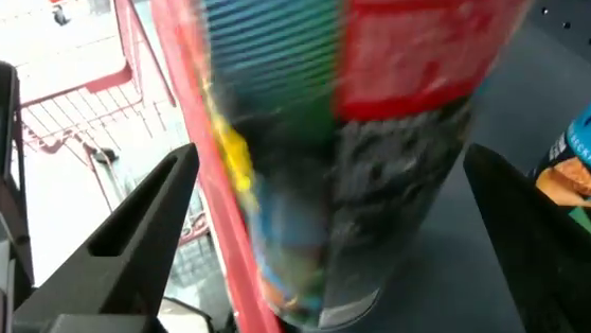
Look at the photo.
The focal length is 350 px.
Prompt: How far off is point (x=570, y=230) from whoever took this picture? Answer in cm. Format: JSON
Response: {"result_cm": 8.1}

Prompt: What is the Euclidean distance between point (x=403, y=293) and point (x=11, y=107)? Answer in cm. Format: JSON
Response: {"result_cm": 50.7}

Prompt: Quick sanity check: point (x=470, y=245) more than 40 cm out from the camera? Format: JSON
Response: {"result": false}

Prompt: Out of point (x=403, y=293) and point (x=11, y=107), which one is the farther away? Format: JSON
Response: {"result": "point (x=11, y=107)"}

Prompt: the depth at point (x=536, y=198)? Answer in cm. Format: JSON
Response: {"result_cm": 8.9}

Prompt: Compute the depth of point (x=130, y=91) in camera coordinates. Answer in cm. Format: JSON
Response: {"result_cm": 64.6}

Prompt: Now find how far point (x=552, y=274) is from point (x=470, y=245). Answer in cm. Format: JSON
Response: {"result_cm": 11.9}

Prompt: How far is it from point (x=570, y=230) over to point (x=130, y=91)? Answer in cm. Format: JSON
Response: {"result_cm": 69.3}

